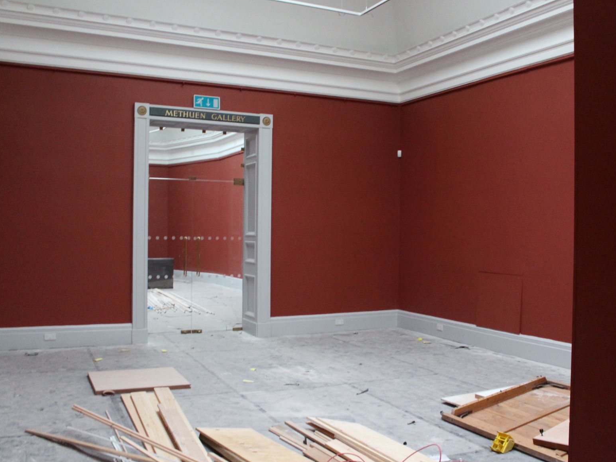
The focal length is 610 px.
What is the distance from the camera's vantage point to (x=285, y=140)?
9.18 m

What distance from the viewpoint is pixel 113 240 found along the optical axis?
8.22 meters

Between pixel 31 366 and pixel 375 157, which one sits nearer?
pixel 31 366

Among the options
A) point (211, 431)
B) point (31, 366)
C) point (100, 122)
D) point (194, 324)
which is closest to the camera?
point (211, 431)

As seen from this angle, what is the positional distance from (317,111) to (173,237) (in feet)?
9.82

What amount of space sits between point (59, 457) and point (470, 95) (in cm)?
675

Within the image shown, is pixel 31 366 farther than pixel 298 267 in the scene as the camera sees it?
No

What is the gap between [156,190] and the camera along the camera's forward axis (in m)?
9.64

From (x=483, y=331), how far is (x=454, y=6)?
4.43 meters

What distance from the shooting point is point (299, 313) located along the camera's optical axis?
927cm

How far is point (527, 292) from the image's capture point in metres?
7.49

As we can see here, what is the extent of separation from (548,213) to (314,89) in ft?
13.1

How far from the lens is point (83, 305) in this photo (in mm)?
8057

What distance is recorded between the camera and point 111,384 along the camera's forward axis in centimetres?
584

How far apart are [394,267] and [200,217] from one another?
10.8ft

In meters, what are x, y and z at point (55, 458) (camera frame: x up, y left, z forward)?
(-1.53, 1.70, 4.16)

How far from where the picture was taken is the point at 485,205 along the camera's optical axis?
8.17m

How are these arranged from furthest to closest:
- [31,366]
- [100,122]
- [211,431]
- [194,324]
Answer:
[194,324]
[100,122]
[31,366]
[211,431]

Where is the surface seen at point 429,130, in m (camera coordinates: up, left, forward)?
(1.52, -1.86, 9.24)

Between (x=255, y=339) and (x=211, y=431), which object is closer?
(x=211, y=431)

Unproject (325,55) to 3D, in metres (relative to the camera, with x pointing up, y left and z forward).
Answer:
(2.61, -0.26, 9.09)

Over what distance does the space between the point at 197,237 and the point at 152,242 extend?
0.89 meters

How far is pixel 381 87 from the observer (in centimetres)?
976
